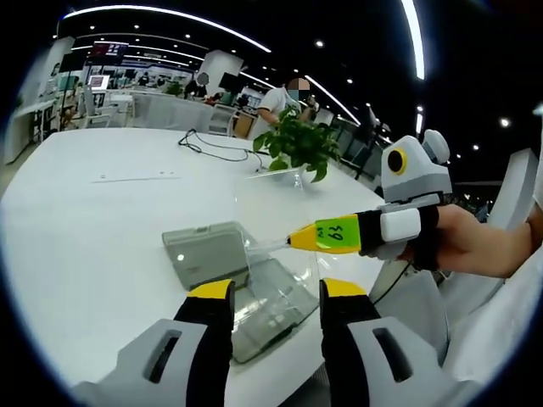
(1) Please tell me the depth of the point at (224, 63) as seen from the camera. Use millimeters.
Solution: Roughly 3908 millimeters.
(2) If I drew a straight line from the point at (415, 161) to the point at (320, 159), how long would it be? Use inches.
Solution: I'd say 20.6 inches.
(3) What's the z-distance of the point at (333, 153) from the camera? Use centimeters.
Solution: 65.4 centimeters, roughly.
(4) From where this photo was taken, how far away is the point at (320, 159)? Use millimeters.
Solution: The depth is 634 millimeters.
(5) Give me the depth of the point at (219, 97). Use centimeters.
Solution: That's 316.2 centimeters.
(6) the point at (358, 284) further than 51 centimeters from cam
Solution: No.
